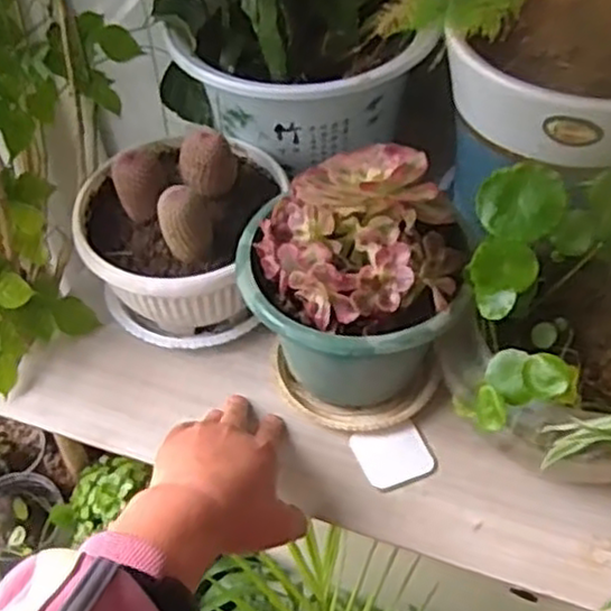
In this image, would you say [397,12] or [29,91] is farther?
[29,91]

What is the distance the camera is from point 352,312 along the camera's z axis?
1.651 ft

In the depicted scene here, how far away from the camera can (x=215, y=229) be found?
2.041 ft

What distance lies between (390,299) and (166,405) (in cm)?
22.2

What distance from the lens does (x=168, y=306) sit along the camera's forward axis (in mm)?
616

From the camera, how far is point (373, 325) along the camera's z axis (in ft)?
1.715

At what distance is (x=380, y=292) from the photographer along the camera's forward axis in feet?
1.640

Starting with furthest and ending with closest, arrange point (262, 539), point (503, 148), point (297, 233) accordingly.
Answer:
point (503, 148) > point (297, 233) > point (262, 539)

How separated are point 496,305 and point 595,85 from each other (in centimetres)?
21.7

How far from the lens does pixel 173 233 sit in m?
0.577

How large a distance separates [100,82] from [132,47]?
4.2 centimetres

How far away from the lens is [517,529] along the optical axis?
0.550 meters

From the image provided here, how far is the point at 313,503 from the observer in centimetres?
57.0

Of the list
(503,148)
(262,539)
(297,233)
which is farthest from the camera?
(503,148)

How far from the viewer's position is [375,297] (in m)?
0.500

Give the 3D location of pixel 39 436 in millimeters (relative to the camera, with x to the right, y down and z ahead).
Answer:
(-322, 159, 937)

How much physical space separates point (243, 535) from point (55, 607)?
16.2 centimetres

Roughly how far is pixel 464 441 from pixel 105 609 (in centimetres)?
33.4

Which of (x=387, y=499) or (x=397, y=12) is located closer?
(x=397, y=12)

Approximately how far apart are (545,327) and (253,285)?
0.701 feet

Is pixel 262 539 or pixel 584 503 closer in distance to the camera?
pixel 262 539

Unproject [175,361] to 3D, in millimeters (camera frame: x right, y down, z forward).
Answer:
(-107, 46, 640)

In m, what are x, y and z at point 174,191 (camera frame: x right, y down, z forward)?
(-0.094, -0.081, 0.567)
